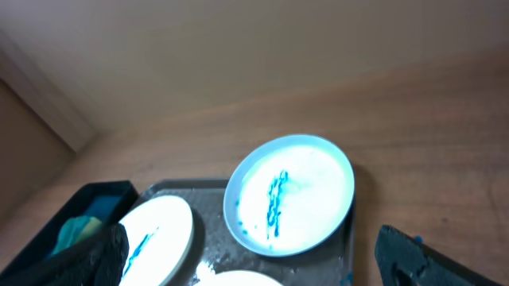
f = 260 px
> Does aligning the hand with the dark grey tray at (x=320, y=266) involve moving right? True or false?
true
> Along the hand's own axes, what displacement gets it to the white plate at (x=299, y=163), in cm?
right by 6.9, then down by 11.9, then forward by 26.8
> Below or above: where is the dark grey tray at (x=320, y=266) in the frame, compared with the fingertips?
below
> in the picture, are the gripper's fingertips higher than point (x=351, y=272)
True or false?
true
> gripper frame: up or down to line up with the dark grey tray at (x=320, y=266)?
down
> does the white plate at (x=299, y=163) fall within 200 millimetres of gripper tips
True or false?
false
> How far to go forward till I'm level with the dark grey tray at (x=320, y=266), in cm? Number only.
13.0
